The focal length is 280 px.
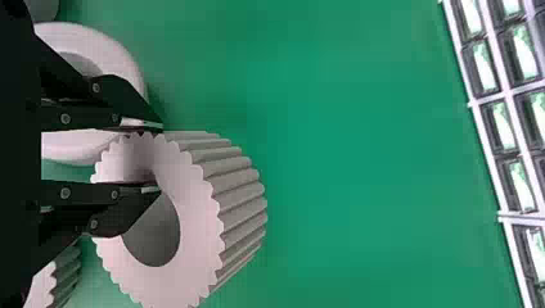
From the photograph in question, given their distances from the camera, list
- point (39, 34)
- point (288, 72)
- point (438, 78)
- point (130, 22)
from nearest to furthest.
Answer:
point (39, 34) → point (130, 22) → point (288, 72) → point (438, 78)

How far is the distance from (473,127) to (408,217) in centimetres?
18.1

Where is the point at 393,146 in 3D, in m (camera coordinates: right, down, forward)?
(0.150, -0.012, 0.346)

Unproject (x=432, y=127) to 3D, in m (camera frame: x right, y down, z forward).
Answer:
(0.214, -0.039, 0.372)

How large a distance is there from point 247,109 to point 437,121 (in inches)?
10.54

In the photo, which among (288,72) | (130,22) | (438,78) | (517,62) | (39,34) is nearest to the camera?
(39,34)

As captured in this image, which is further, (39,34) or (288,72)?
(288,72)

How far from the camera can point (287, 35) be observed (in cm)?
31.2

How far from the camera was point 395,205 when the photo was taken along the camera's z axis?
33.7 centimetres

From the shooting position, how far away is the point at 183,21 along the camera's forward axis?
0.27 metres

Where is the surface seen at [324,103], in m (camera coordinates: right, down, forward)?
(0.058, -0.061, 0.319)

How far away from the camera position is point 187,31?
0.27m

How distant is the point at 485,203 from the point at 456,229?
0.219 feet

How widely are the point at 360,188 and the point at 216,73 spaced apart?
203 millimetres

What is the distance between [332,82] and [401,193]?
6.33 inches

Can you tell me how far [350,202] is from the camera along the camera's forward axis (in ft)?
1.03

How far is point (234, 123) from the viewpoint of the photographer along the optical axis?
0.916 ft

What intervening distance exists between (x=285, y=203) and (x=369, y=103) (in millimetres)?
164

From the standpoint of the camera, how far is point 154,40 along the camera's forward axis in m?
0.26

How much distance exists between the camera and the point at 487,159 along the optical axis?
1.284 ft

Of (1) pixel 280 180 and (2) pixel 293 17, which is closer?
(1) pixel 280 180

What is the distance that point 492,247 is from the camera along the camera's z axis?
1.264 ft

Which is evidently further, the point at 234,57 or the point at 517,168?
the point at 517,168
